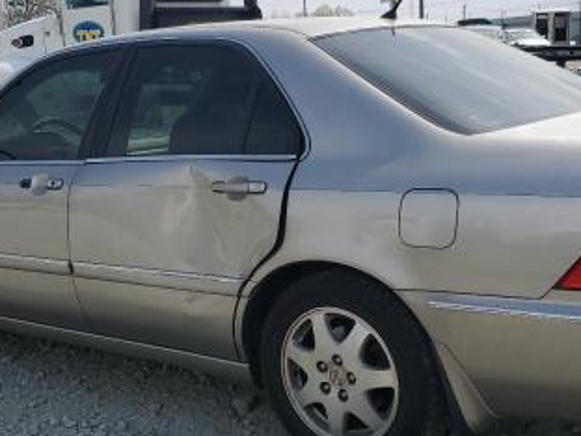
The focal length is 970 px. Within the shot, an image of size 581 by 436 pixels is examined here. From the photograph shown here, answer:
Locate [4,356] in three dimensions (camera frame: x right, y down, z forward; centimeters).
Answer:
(-145, 70, 492)

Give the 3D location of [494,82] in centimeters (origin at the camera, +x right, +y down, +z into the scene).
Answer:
(77, -51, 367)

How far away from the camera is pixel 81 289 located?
13.3 ft

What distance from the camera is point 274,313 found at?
3450mm

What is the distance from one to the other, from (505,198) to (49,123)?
2.25 metres

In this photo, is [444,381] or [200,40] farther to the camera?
[200,40]

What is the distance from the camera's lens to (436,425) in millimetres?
3239

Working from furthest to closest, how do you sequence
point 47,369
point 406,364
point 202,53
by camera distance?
1. point 47,369
2. point 202,53
3. point 406,364

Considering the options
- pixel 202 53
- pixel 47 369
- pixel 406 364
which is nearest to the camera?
pixel 406 364

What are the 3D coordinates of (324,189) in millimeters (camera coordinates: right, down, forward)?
(116, -96, 3271)

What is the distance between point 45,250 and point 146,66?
897 mm

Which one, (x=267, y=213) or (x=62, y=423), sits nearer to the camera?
(x=267, y=213)

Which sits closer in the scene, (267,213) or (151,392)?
(267,213)

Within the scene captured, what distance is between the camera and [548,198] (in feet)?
9.31

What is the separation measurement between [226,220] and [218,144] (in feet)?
1.00

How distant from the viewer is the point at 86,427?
4004mm

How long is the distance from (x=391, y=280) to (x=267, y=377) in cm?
71

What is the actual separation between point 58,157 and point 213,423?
1.32 metres

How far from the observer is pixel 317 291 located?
3.31m

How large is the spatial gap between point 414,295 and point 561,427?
104cm

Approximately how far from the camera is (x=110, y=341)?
4.09 m

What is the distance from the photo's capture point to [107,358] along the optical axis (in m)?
4.75

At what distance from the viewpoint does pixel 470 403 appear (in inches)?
121
